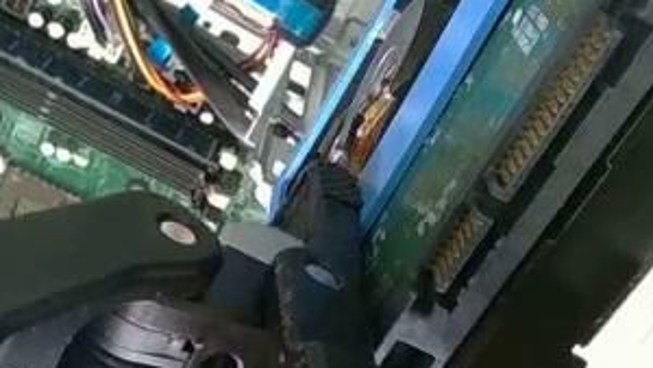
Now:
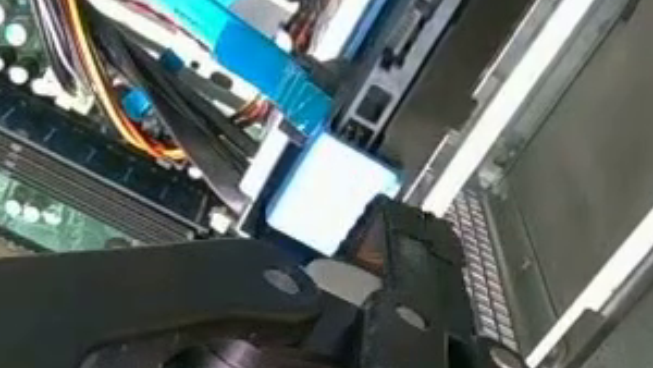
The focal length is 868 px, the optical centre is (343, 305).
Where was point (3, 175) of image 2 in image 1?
[38, 120]
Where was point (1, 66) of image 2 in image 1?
[40, 22]
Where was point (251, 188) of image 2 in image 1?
[258, 104]
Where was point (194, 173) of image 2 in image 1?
[205, 117]
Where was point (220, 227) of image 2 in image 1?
[228, 164]
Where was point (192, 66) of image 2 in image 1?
[205, 25]
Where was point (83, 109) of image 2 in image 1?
[112, 59]
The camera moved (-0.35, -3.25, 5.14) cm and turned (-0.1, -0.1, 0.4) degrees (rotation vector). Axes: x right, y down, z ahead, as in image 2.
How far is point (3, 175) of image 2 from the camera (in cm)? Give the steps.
Match in image 1: (38, 120)
Lens distortion: small
Without the rotation = (38, 120) rotated by (0.1, 0.1, -0.4) degrees = (38, 121)
Shift in y = 121 - 175 = -54 px
Pixels from centre = 121 - 305 = -184 px
Depth = (focal length * move down - pixels from centre * move ahead) / shift = (868 * (-3.25) - (-184) * 5.14) / (-54) = (-2821 - (-945.76)) / (-54) = -1875.24 / (-54) = 34.7 cm
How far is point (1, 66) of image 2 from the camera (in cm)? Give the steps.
Match in image 1: (40, 22)
Lens distortion: small
Without the rotation = (40, 22) rotated by (0.1, 0.1, -0.4) degrees = (40, 23)
Shift in y = 23 - 66 = -43 px
Pixels from centre = 23 - 305 = -282 px
Depth = (focal length * move down - pixels from centre * move ahead) / shift = (868 * (-3.25) - (-282) * 5.14) / (-43) = (-2821 - (-1449.48)) / (-43) = -1371.52 / (-43) = 31.9 cm
